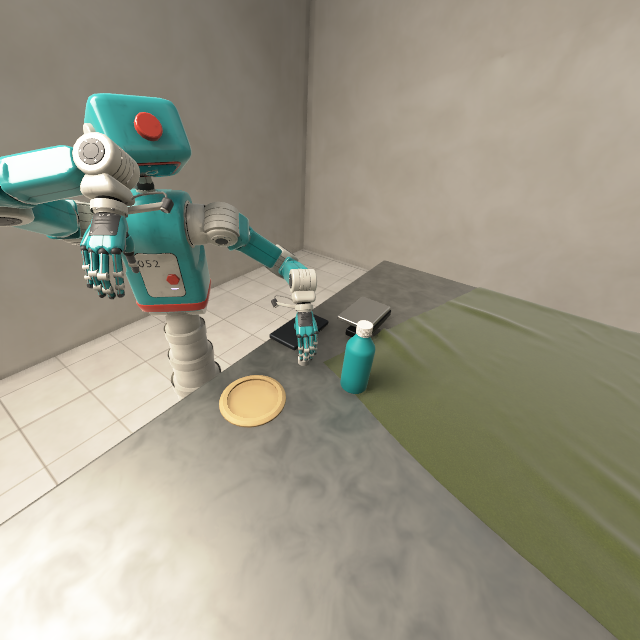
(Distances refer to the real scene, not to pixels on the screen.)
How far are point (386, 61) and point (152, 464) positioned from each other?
2.91 meters

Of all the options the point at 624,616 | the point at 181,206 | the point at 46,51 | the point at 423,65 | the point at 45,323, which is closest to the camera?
the point at 624,616

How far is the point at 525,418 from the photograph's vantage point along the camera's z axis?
63.8 centimetres

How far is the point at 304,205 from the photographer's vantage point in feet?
10.61

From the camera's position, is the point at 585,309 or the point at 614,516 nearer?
the point at 614,516

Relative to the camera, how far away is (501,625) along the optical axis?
0.37 metres

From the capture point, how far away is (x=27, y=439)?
135.8cm

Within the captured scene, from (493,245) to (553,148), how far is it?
0.69m

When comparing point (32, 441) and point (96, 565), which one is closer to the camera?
point (96, 565)

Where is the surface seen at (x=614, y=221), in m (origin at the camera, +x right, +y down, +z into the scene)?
(1.890, -0.632, 1.912)

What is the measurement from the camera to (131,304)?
6.801 ft

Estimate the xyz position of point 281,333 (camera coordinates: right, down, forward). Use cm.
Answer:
(-10.4, 3.6, 80.1)

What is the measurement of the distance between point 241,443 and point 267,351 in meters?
0.26

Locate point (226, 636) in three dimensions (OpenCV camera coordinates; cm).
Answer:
(-11.0, 37.1, 34.9)

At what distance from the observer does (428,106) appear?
2.21 meters

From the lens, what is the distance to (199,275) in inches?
29.80

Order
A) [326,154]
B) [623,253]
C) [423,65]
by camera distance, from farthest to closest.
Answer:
[326,154] > [423,65] > [623,253]

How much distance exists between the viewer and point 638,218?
6.053 ft

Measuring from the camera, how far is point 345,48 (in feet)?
7.75

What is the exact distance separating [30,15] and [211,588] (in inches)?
84.96

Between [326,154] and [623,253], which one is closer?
[623,253]

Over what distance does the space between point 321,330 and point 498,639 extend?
0.65 meters

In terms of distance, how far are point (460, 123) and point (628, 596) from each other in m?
2.57
